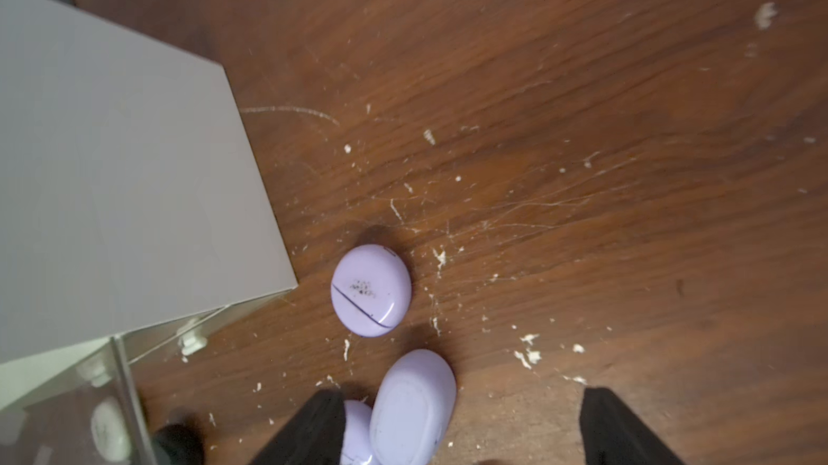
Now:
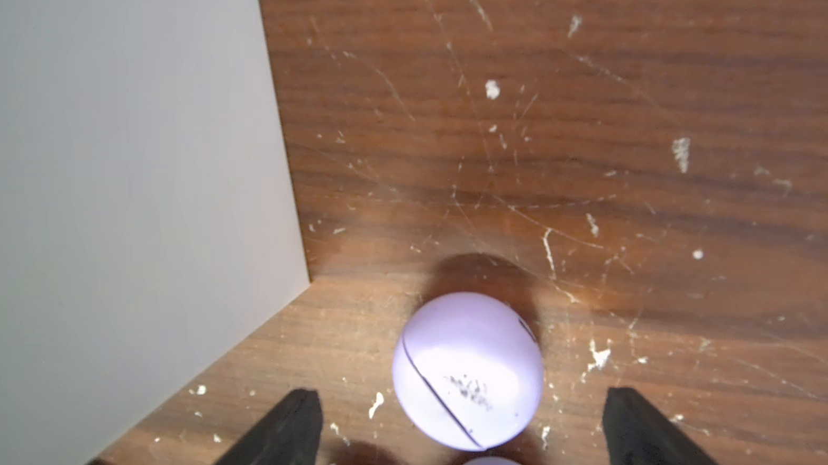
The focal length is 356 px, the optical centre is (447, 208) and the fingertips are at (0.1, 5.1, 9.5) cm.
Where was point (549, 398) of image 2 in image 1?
[427, 296]
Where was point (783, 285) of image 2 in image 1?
[502, 174]
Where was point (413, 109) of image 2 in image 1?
[320, 173]
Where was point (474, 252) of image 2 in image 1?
[364, 228]
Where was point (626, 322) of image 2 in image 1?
[444, 230]
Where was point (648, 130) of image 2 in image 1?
[412, 134]
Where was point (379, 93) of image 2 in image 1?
[306, 172]
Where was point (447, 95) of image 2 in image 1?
[331, 160]
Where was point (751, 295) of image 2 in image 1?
[491, 186]
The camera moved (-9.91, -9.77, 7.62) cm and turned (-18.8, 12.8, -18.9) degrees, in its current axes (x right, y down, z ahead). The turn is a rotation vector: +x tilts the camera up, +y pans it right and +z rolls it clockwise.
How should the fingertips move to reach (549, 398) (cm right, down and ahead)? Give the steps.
Match in image 1: (427, 296)
Lens distortion: small
Without the rotation = (427, 296) rotated by (18.8, -12.8, 18.9) degrees = (338, 155)
Disparity in y = 155 - 398 = -243 px
Pixels from centre = 155 - 208 = -53 px
Depth = (focal length * move down - pixels from centre * move ahead) / disparity = (356 * (-9.77) - (-53) * 7.62) / (-243) = (-3478.12 - (-403.86)) / (-243) = -3074.26 / (-243) = 12.7 cm
Right of the camera: about 3.7 cm
Down from the camera: about 6.3 cm
Offset = (right, down, depth) - fingertips = (3.7, 6.3, 12.7) - (0.1, 5.1, 9.5) = (3.6, 1.2, 3.2) cm
Between the fingers? no
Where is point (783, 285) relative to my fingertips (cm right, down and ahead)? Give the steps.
Match in image 1: (502, 174)
Lens distortion: small
Without the rotation = (502, 174) rotated by (18.8, -12.8, 18.9) degrees = (453, 59)
Disparity in x = 453 - 783 = -330 px
Pixels from centre = 453 - 447 = 6 px
Depth = (focal length * move right - pixels from centre * move ahead) / disparity = (356 * (-9.91) - 6 * 7.62) / (-330) = (-3527.96 - 45.72) / (-330) = -3573.68 / (-330) = 10.8 cm
Right of the camera = (x - centre x) * depth / focal length = (783 - 447) * 10.8 / 356 = 10.2 cm
Down from the camera = (y - centre y) * depth / focal length = (285 - 208) * 10.8 / 356 = 2.3 cm
Offset = (right, down, depth) - fingertips = (10.2, 2.3, 10.8) - (0.1, 5.1, 9.5) = (10.1, -2.8, 1.3) cm
Between the fingers? no
